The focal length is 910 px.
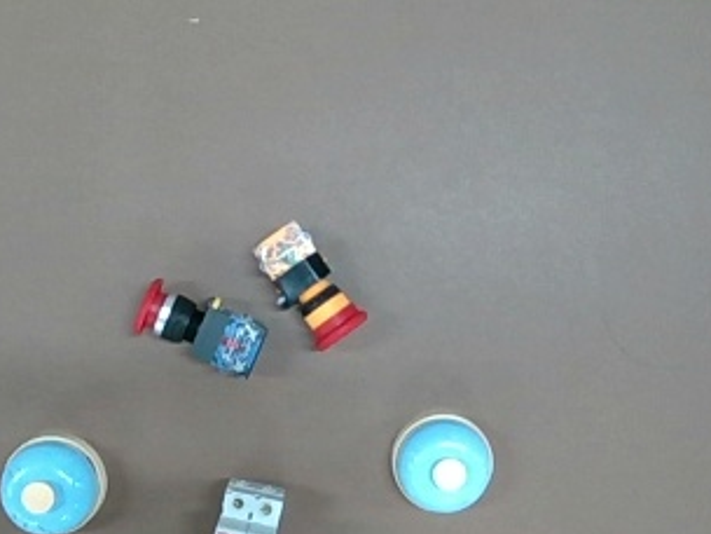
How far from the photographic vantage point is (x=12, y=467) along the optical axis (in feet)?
1.770

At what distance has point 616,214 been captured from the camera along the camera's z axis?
588 mm

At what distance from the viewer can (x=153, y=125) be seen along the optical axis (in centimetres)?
57.6

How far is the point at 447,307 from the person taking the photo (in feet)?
1.913

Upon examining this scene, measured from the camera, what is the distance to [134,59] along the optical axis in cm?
57.5

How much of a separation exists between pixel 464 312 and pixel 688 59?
0.703ft

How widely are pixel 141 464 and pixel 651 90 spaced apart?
0.405m

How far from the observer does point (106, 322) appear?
0.574m

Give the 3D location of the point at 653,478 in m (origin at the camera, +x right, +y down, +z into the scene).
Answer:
(0.196, 0.139, 0.588)

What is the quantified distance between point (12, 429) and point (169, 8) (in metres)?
0.286

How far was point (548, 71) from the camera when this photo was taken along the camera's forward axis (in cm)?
58.6

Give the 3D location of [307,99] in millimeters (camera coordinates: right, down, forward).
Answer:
(-31, -104, 580)

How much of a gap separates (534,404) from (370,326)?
0.118 metres

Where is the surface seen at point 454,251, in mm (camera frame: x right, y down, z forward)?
(63, -9, 584)

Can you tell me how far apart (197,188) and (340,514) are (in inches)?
9.00

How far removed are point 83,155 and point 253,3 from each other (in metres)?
0.143

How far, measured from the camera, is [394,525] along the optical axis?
58.1 centimetres

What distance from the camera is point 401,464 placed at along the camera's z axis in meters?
0.559
